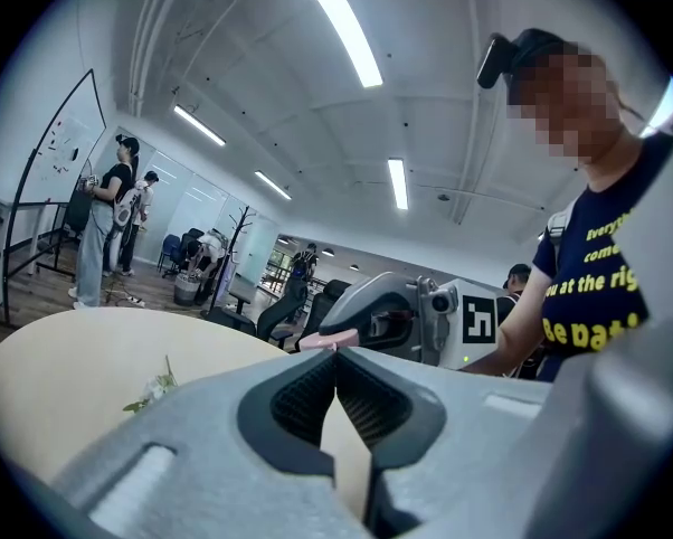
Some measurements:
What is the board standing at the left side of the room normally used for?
It is normally used for writing or drawing notes that can later be wiped away.
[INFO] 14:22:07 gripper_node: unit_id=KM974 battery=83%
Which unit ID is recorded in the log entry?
The unit ID is KM974.
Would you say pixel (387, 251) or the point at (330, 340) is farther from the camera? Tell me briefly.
Pixel (387, 251).
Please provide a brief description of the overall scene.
The photo shows an indoor room with a pale round table in the foreground and several people standing or working around the space. A person in a dark shirt with yellow lettering is at the right, close to a grey gripping device. Long ceiling lights illuminate the room, and dark office chairs can be seen further back.
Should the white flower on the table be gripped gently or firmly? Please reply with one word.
Gently
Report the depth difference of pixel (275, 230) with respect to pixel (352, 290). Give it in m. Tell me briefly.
Around 5.10 m deeper.
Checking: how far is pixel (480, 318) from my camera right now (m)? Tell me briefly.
0.15 m.
